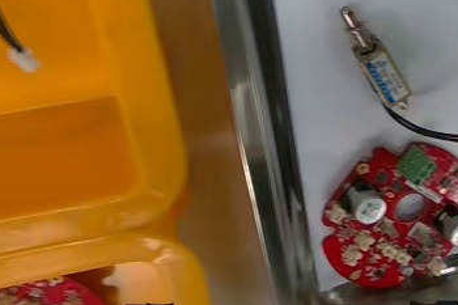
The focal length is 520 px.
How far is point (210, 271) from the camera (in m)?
0.288
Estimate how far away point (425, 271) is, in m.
0.300
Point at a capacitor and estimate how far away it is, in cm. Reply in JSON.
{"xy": [453, 224], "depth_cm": 27.7}
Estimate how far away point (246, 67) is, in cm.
20.4
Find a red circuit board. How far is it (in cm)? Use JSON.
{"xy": [390, 250], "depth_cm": 28.0}
